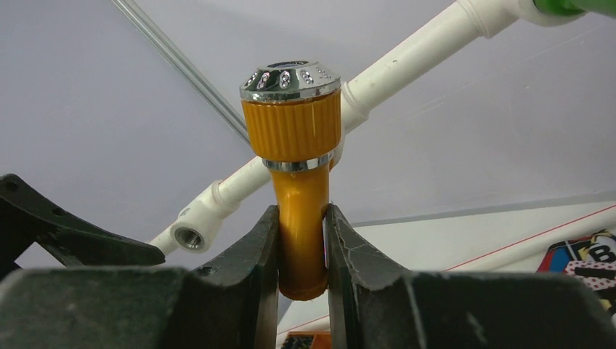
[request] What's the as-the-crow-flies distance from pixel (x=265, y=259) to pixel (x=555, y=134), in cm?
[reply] ~53.2 centimeters
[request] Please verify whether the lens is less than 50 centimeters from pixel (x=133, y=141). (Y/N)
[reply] N
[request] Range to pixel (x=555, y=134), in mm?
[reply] ~456 millimeters
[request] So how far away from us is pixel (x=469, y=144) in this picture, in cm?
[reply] ~54.1 centimeters
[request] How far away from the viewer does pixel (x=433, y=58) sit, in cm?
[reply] ~17.9 centimeters
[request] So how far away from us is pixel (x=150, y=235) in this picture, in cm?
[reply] ~68.9 centimeters
